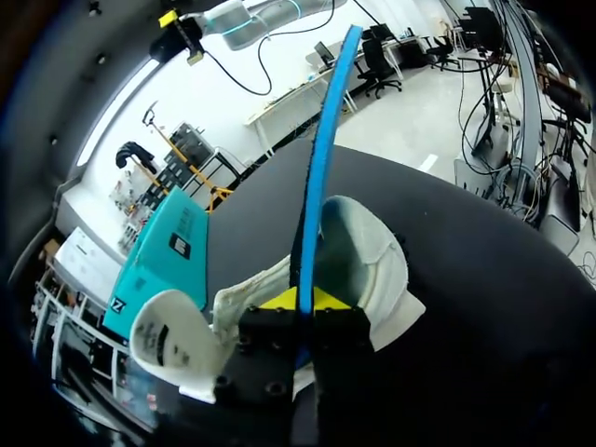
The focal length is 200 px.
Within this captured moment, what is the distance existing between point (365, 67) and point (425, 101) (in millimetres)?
1340

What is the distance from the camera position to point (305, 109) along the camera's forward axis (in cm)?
294.7

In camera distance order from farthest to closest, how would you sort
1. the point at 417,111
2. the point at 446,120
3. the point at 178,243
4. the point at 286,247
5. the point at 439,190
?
the point at 417,111
the point at 446,120
the point at 178,243
the point at 286,247
the point at 439,190

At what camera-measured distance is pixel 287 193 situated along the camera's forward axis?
403mm

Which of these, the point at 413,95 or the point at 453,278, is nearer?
the point at 453,278

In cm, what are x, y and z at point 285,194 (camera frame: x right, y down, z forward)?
(-3.5, -5.3, 40.7)

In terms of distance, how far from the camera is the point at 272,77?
2421 millimetres

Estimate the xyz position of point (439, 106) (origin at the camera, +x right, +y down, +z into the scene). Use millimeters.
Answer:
(1537, -1267, 1528)

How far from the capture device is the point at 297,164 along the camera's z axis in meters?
0.47

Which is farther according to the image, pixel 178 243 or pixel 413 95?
pixel 413 95

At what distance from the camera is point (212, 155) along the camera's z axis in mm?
2302

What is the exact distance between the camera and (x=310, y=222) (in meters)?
0.08

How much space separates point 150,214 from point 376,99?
3960mm

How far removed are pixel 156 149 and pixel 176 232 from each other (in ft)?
8.69

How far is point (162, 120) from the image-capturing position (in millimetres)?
2008

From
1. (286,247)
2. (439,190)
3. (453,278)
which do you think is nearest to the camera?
(453,278)

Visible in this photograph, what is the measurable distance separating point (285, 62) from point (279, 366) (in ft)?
11.25

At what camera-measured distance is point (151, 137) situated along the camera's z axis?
1.98m

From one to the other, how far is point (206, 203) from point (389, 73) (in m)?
3.65

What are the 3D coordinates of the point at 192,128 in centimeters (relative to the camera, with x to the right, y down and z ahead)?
(-151.0, -125.6, 218.1)

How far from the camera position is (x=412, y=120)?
1.64 metres

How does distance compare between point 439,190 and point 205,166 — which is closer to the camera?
point 439,190

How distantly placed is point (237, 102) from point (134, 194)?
7.014 feet
